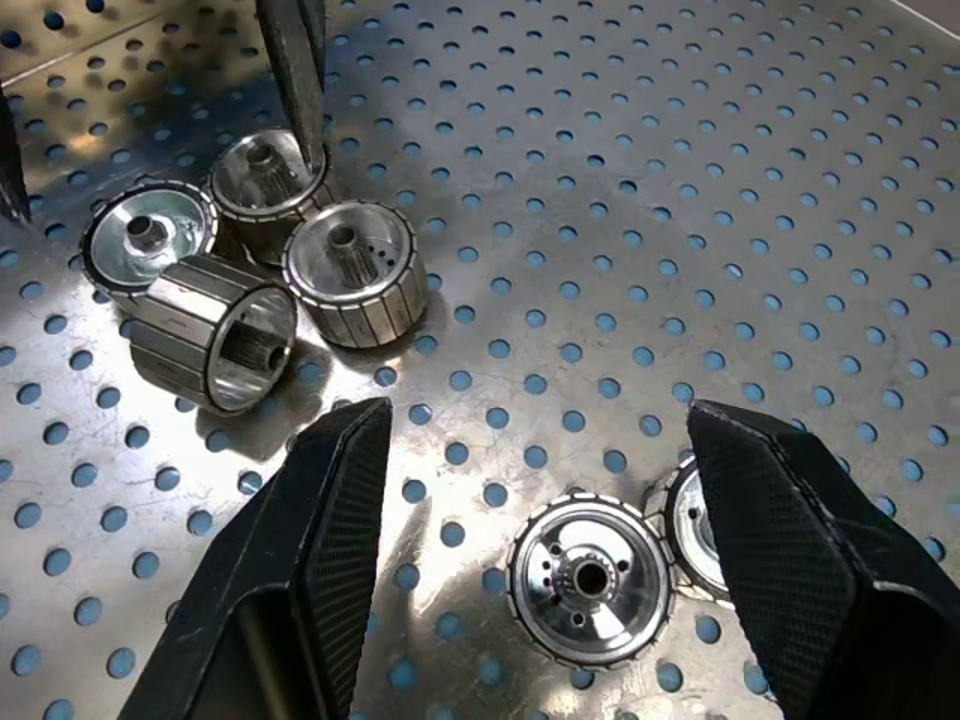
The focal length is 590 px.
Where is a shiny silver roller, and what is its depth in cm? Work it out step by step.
Location: (215, 326)
Endpoints: (141, 300), (283, 365)
Span in the image = sqrt((283 - 141)**2 + (365 - 300)**2) = 156 px
Actual span ~ 3.7 cm
Depth = focal length * actual span / span in the image = 590 * 3.7 / 156 = 14.0 cm
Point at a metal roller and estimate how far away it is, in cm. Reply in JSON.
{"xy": [264, 188], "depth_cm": 16.7}
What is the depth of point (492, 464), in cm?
15.8
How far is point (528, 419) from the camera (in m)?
0.16
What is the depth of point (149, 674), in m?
0.06
